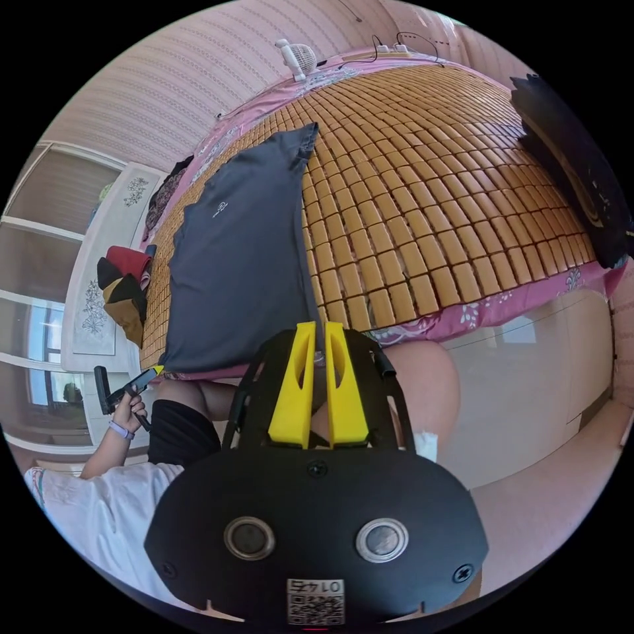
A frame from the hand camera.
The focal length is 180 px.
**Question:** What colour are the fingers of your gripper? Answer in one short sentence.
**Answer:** My gripper's fingers are yellow.

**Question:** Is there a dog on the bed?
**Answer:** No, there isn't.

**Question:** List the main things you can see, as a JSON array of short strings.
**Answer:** ["dark gray shirt", "tiled brown mat", "pink patterned bedding", "small white fan", "pile of red, black and tan fabric", "black item on the right of the bed", "person in a white top", "handheld device with a yellow tip"]

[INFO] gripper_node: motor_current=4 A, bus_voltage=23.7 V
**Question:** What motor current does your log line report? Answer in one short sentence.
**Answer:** The log line reports a motor current of 4 A.

**Question:** I want to know how far the shirt seen at x=238, y=264 is from the camera.
**Answer:** 28.3cm

